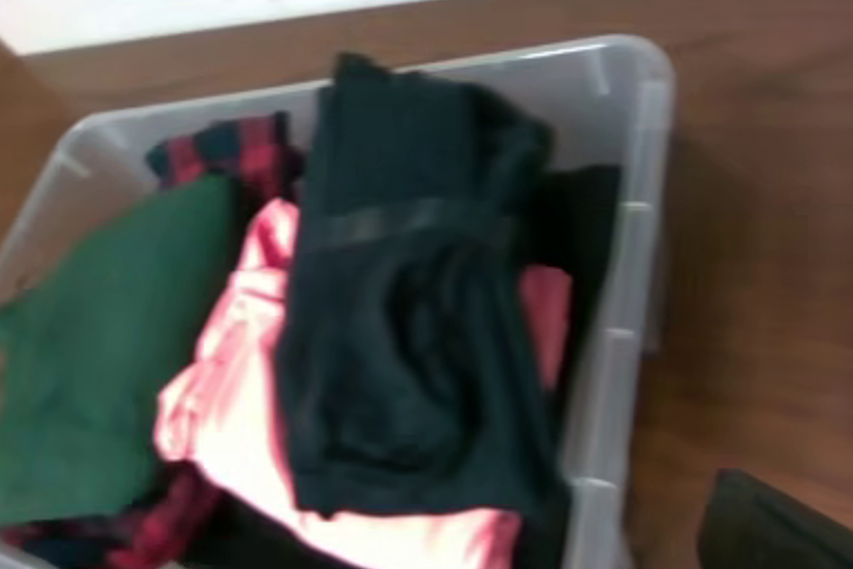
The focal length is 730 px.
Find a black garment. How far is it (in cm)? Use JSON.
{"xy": [408, 377], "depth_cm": 24.0}
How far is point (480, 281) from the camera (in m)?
0.248
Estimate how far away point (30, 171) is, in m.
0.847
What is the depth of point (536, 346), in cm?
24.9
